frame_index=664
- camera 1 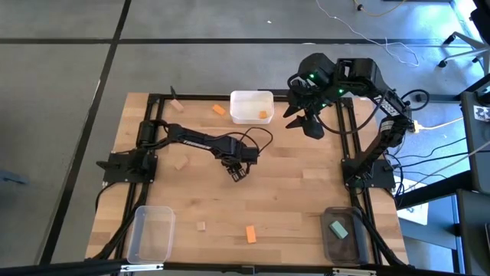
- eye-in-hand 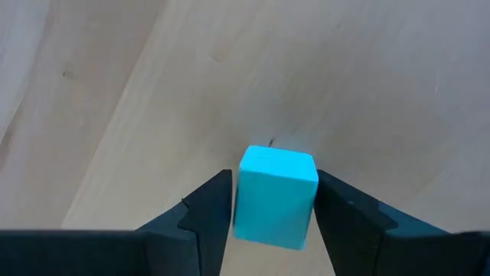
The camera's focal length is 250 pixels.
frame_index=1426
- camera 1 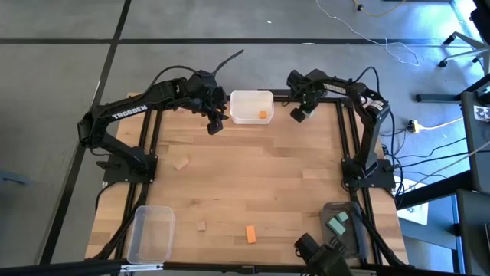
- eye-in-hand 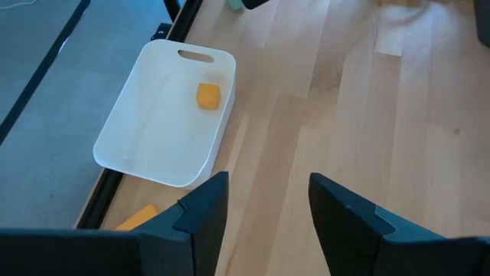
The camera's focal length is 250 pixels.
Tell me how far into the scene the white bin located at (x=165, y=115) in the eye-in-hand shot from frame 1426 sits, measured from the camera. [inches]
~16.3 inches

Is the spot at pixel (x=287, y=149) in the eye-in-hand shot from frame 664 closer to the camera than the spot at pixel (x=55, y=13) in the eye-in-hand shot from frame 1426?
Yes

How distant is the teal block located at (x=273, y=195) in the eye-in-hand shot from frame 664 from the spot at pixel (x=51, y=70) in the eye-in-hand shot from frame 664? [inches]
~5.2 inches

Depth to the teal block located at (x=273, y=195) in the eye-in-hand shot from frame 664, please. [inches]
~3.6 inches

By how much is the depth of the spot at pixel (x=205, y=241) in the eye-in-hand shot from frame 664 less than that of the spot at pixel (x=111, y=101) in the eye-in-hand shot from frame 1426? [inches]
54.6 inches

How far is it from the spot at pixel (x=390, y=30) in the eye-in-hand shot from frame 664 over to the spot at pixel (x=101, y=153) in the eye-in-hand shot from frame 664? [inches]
~6.1 inches

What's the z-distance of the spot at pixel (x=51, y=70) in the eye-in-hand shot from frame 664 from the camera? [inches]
~5.1 inches

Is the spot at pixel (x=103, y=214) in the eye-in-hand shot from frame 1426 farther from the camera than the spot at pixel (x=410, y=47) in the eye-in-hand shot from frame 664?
Yes

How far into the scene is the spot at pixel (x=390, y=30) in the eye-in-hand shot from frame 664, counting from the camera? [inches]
~3.9 inches

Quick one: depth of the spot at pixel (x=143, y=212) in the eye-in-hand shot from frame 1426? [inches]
~13.8 inches

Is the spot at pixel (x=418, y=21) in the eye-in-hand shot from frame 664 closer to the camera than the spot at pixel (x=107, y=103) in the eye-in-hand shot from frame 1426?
Yes

